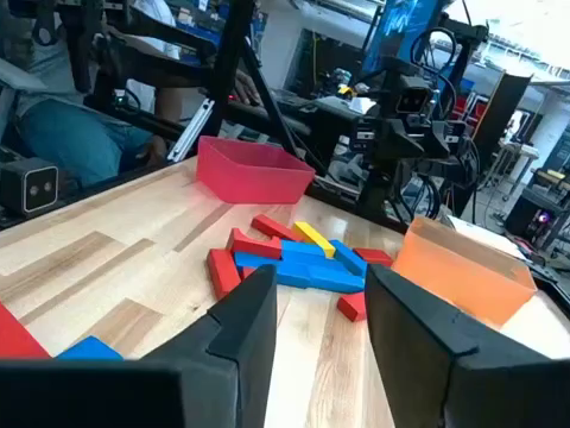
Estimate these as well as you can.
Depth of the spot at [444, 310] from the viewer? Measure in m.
Roughly 0.074m from the viewpoint.

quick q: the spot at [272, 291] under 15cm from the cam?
yep

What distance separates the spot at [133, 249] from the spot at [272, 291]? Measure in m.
Looks like 0.353m.

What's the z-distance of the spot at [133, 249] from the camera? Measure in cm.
40.7cm, roughly.

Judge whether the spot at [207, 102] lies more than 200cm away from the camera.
nope

